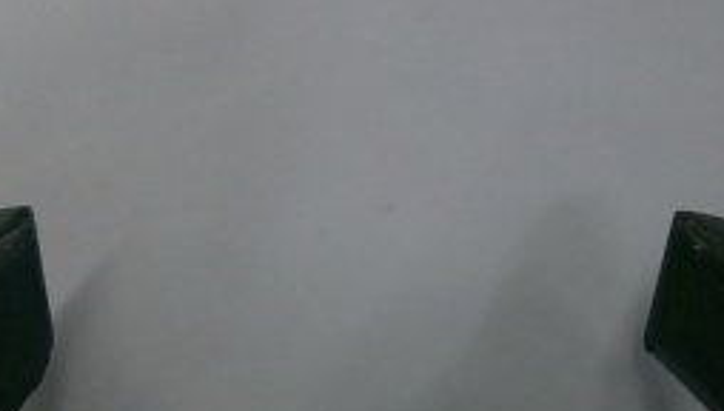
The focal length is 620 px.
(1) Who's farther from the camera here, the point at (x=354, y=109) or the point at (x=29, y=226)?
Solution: point at (x=354, y=109)
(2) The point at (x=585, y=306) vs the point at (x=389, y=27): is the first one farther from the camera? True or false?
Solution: False
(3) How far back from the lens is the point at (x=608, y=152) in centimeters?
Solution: 12
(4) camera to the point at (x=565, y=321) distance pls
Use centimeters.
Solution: 11
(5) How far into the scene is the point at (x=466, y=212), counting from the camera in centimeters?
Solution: 12
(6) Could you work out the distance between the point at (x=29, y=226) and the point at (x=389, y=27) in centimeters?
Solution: 8
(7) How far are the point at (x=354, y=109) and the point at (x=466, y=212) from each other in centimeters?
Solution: 3
